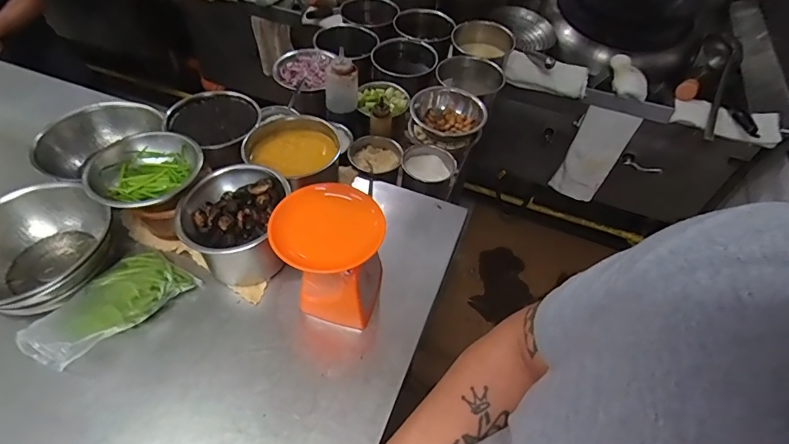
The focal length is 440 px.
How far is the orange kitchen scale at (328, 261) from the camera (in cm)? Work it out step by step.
Edge pixels: (332, 182), (332, 323)
Actual span ~ 21.7 cm
Apparent span = 323 - 182 = 141 px
Depth = focal length * actual span / apparent span = 440 * 21.7 / 141 = 67.7 cm
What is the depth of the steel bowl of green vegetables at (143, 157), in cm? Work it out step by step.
Edge pixels: (83, 170), (200, 170)
Actual span ~ 19.3 cm
Apparent span = 200 - 83 = 117 px
Depth = focal length * actual span / apparent span = 440 * 19.3 / 117 = 72.6 cm
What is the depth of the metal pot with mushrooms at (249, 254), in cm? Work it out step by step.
Edge pixels: (232, 165), (232, 287)
Actual span ~ 19.9 cm
Apparent span = 287 - 165 = 122 px
Depth = focal length * actual span / apparent span = 440 * 19.9 / 122 = 71.8 cm
